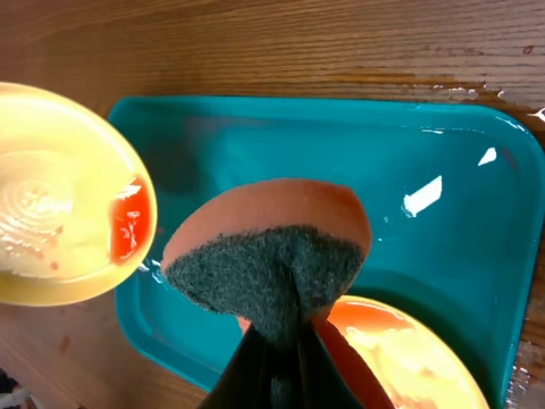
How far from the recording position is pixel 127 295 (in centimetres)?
45.9

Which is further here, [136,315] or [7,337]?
[7,337]

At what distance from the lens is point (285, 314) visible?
0.081 metres

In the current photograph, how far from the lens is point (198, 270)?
86 millimetres

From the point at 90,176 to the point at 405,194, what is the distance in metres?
0.238

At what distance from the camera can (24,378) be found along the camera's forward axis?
72.5cm

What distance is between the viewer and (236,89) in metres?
0.327

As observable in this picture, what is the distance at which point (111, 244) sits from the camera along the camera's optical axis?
30.4 centimetres

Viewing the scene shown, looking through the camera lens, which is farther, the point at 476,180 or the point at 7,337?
the point at 7,337

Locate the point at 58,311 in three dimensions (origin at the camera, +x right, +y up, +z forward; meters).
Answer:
(-0.342, -0.172, 0.593)

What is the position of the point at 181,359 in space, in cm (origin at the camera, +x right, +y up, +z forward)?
(-10.6, -17.9, 42.8)

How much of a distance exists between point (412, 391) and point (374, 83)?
8.91 inches

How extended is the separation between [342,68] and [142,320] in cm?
37.8

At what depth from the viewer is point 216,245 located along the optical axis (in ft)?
0.270

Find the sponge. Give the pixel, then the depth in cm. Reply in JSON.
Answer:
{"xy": [266, 256], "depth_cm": 8.0}

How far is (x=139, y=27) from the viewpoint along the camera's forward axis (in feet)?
1.254

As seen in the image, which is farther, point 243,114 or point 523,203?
point 243,114

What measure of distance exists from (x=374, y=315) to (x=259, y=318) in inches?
8.56
